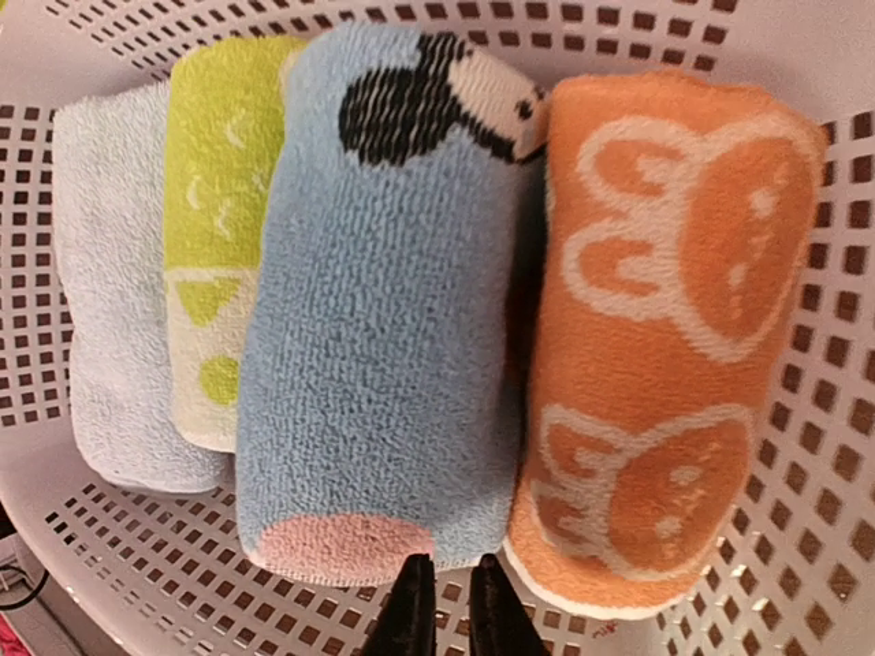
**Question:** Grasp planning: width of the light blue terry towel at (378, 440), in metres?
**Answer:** About 0.054 m, judging by the image.

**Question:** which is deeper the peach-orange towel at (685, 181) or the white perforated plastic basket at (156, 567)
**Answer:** It would be the white perforated plastic basket.

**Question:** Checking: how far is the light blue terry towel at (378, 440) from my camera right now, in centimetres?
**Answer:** Depth: 9.6 cm.

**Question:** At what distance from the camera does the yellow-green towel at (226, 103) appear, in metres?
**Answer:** 0.116 m or so.

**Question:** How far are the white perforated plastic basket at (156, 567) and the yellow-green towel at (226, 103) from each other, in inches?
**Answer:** Estimated: 7.3 in.

